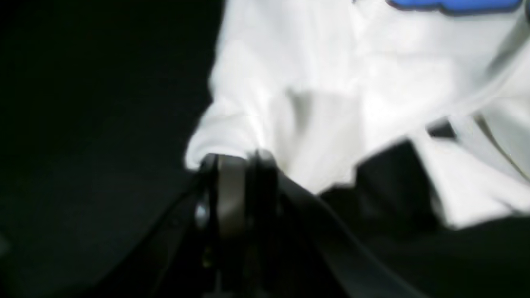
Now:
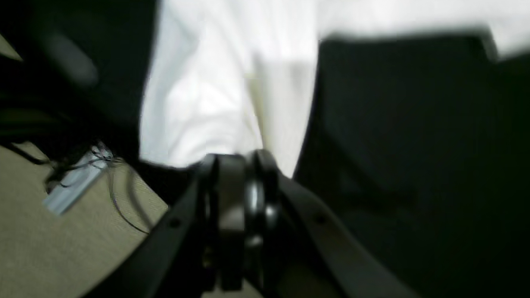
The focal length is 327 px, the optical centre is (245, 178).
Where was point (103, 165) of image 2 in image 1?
hidden
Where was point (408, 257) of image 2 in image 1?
out of view
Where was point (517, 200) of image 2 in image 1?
out of view
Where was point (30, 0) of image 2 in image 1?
out of view
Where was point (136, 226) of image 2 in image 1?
out of view
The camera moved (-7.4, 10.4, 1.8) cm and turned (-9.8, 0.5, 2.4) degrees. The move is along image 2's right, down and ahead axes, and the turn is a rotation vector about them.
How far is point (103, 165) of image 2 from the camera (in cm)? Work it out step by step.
Same point in image 1: hidden, so can't triangulate
Depth by eye ≈ 100.5 cm
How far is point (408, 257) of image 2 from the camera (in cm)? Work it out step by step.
Same point in image 1: out of view, so can't triangulate
Depth by eye ≈ 25.7 cm
